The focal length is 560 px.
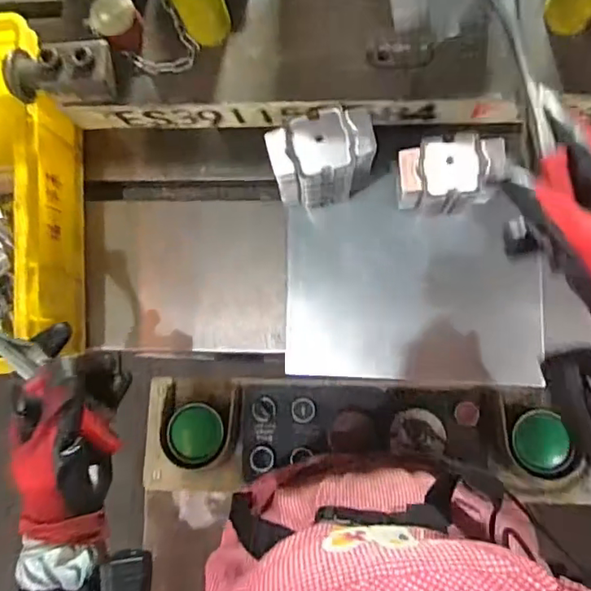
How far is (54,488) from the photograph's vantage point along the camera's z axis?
15.80 inches

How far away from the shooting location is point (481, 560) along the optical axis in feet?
0.999

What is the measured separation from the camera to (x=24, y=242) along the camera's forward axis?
511 millimetres

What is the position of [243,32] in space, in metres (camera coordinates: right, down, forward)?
(-0.047, -0.240, 0.510)

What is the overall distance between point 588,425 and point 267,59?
1.288ft

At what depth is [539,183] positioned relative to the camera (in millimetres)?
331

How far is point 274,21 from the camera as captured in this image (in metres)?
0.507

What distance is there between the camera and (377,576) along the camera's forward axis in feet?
0.972

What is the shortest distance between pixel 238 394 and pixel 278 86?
397 mm

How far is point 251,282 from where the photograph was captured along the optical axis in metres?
0.620

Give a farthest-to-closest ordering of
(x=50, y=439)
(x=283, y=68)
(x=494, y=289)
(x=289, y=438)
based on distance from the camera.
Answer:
(x=289, y=438) > (x=494, y=289) > (x=283, y=68) > (x=50, y=439)

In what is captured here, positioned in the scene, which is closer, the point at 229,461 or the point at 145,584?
the point at 145,584

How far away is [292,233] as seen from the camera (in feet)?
2.016

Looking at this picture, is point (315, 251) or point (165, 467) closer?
point (315, 251)

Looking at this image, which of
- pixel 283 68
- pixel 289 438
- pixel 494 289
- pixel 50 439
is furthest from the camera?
pixel 289 438

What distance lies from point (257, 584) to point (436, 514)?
183 mm

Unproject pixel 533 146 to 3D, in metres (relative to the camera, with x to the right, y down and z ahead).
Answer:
(0.145, -0.091, 0.342)

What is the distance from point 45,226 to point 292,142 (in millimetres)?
269

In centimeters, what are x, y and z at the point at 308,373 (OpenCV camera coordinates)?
(1.4, 8.3, 60.1)

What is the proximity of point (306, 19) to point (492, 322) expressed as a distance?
35.1 centimetres

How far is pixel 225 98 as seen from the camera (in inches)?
19.85

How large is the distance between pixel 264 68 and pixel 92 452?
357 millimetres

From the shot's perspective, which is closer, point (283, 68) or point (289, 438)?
point (283, 68)
